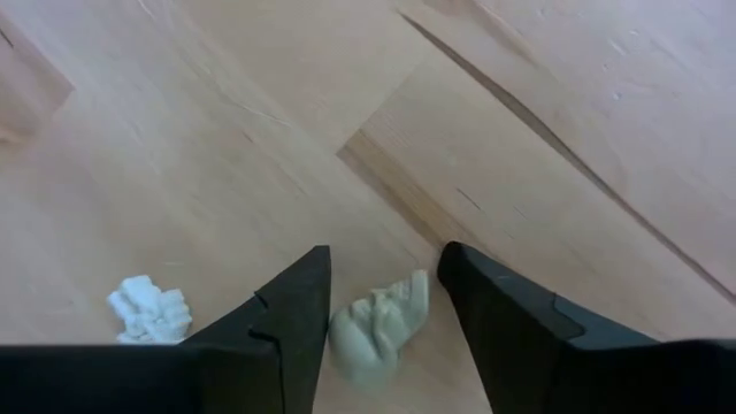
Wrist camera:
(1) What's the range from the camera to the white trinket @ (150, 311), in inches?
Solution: I'd estimate 4.2 inches.
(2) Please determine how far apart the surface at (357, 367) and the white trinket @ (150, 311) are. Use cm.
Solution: Somewhere around 6.2 centimetres.
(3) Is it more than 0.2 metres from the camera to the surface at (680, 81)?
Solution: nope
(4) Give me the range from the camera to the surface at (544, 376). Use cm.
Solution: It's about 6.4 centimetres away.
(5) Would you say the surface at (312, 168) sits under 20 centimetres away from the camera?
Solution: yep
